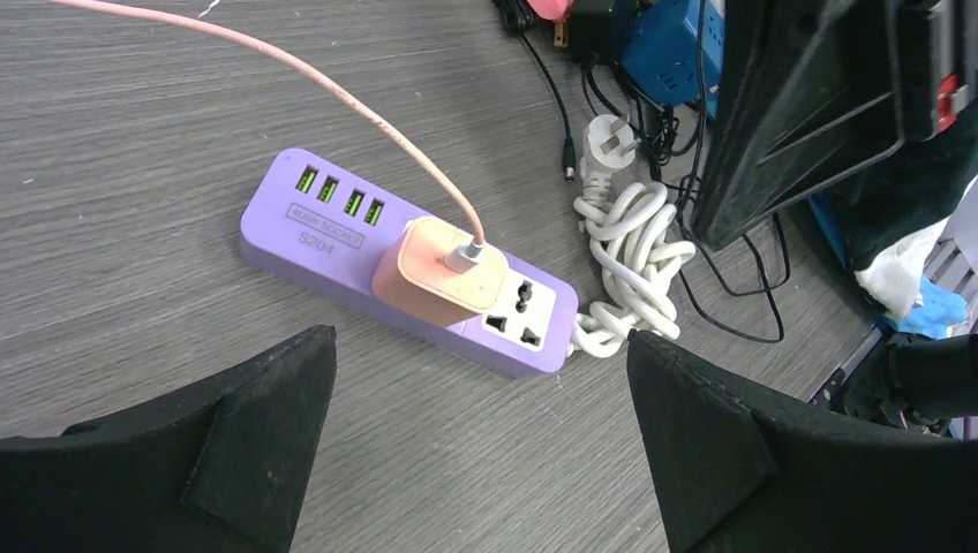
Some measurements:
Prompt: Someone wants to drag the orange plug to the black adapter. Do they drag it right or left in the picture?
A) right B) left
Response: A

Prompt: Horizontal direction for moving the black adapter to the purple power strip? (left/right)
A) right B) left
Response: B

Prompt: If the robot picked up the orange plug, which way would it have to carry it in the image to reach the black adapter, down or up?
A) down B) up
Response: B

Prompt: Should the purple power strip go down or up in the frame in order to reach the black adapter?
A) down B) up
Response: B

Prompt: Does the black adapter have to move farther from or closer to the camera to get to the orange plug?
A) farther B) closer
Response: B

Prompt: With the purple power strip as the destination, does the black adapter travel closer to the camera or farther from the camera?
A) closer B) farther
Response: A

